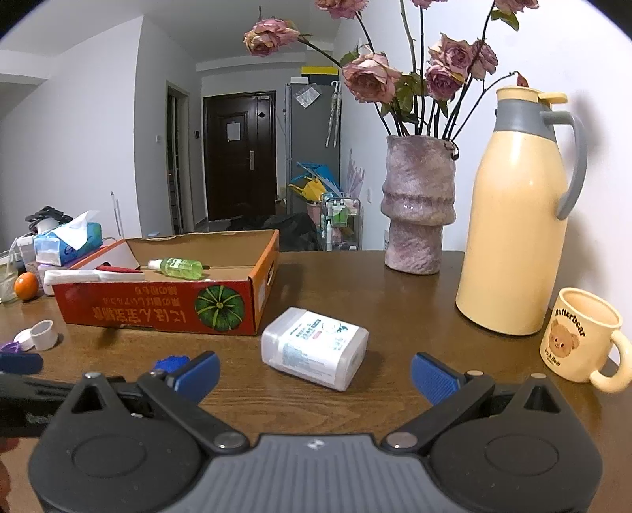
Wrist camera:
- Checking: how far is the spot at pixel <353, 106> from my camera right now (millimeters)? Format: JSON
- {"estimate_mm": 2067}
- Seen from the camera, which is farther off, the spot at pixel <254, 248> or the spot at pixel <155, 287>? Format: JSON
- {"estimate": "spot at pixel <254, 248>"}
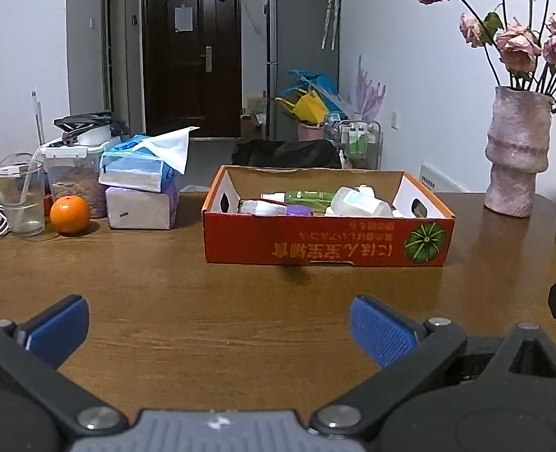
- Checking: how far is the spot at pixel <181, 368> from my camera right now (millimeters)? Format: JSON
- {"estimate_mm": 345}
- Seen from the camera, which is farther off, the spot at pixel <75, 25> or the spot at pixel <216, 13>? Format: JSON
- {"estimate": "spot at pixel <216, 13>"}
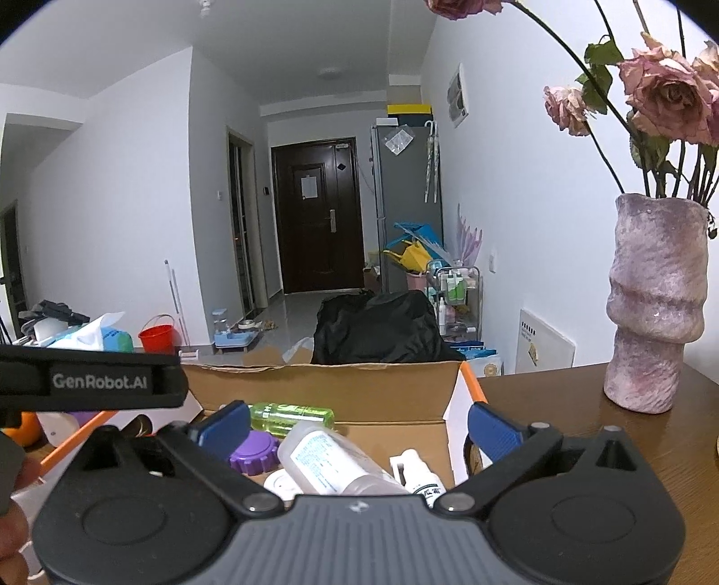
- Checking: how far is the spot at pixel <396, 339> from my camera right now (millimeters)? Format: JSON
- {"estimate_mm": 1362}
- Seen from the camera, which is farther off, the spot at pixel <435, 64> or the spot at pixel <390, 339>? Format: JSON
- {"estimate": "spot at pixel <435, 64>"}
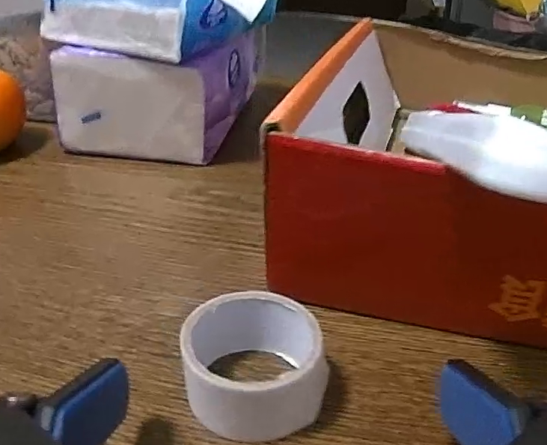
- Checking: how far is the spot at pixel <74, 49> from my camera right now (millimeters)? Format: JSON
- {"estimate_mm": 304}
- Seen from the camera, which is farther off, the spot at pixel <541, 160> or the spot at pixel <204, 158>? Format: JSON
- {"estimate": "spot at pixel <204, 158>"}
